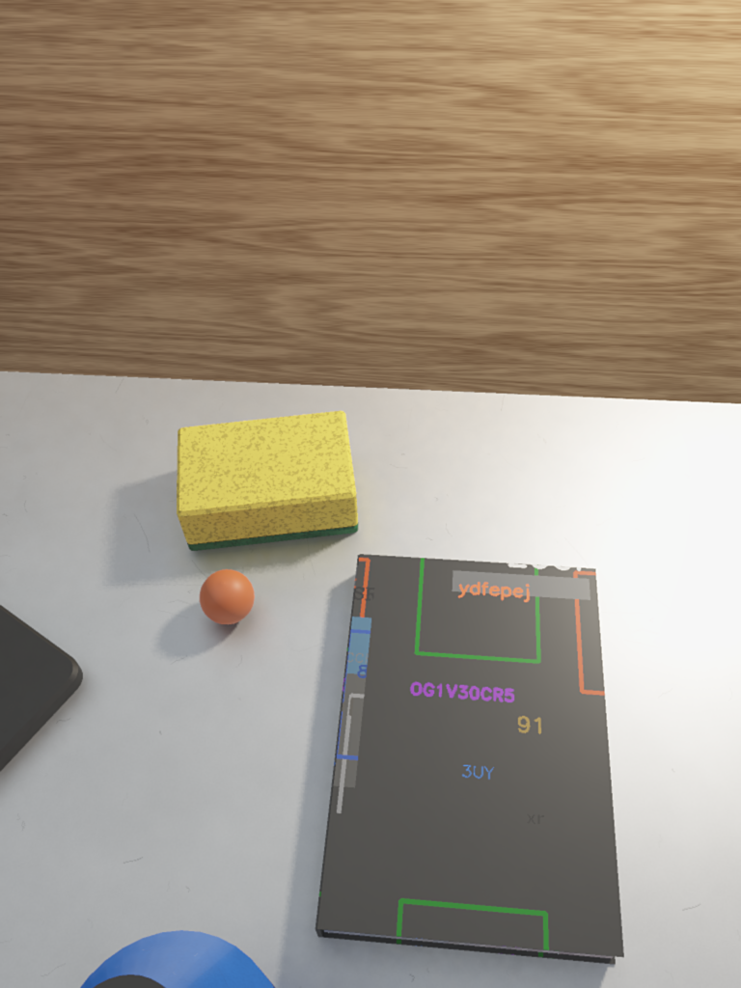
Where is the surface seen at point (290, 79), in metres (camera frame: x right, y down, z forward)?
(-0.059, -0.305, 0.652)

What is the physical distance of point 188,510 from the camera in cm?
45.7

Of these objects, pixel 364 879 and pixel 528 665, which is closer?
pixel 364 879

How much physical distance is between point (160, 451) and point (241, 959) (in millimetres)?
326

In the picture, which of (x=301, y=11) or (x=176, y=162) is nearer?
(x=301, y=11)

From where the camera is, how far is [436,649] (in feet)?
1.399

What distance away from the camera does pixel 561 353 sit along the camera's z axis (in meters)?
0.851

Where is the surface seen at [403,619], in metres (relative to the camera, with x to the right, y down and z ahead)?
(0.016, 0.062, 0.436)

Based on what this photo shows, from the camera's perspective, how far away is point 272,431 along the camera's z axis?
19.17 inches

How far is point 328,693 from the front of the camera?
1.424ft

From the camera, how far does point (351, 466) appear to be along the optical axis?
47.3cm

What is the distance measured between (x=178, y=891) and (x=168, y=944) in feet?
0.440

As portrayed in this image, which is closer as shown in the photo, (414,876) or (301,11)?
(414,876)

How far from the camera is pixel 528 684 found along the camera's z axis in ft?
1.360

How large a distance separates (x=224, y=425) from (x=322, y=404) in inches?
3.05

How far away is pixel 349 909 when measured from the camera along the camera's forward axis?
359 mm

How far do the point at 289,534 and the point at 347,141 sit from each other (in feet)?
1.186
